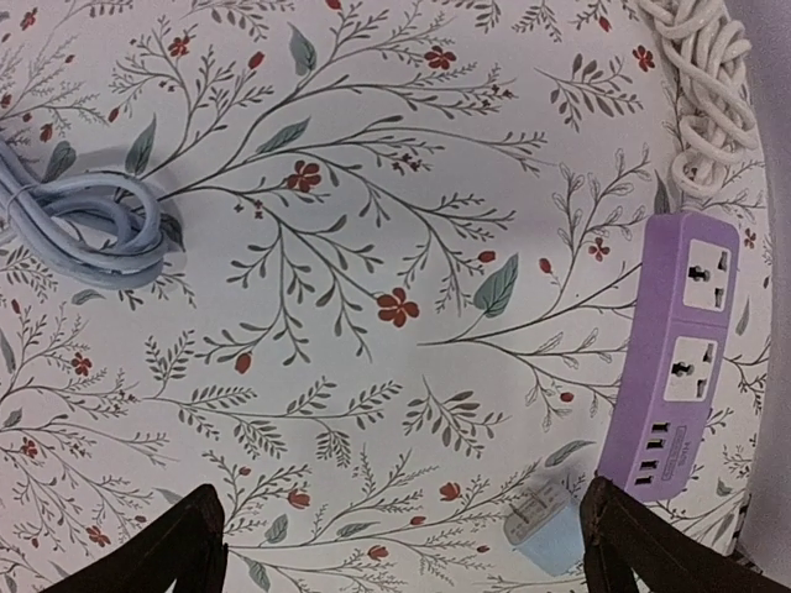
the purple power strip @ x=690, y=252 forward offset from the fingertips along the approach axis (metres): 0.104
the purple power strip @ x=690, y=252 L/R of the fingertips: right
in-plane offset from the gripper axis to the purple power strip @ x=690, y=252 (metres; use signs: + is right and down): [0.146, -0.032]
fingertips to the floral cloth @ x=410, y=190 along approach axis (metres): 0.133
